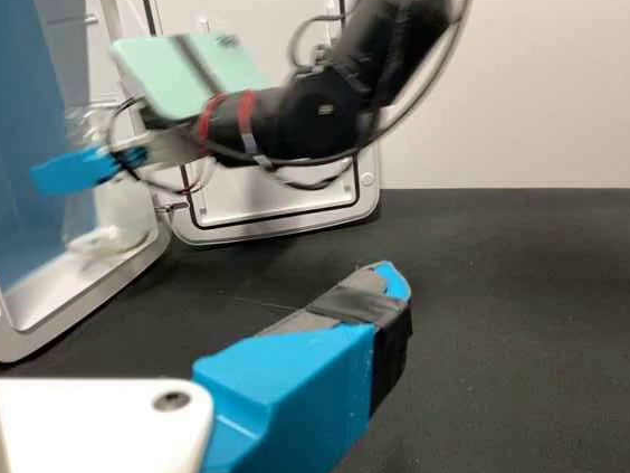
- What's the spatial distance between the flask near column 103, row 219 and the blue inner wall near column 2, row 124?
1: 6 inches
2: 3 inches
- 1
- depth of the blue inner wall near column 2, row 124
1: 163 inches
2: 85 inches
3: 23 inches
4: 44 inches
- 3
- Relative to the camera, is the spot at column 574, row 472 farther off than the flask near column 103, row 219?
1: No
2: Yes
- 1
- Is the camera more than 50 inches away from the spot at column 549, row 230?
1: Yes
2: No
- 2
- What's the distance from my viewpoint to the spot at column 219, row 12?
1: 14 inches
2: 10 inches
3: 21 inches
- 3
